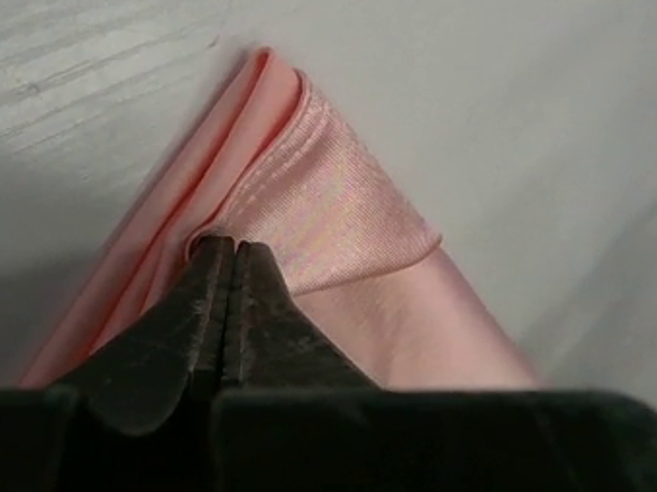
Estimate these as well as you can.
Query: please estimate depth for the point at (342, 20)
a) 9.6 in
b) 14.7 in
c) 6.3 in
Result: c
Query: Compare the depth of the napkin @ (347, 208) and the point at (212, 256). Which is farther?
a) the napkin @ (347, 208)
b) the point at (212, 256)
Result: a
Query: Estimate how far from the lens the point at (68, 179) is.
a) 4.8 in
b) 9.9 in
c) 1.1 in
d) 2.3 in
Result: a
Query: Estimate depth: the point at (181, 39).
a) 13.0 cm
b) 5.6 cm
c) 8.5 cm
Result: a
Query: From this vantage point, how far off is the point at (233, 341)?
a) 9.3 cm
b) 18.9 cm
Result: a
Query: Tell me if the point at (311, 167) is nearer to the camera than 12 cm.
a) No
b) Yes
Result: a
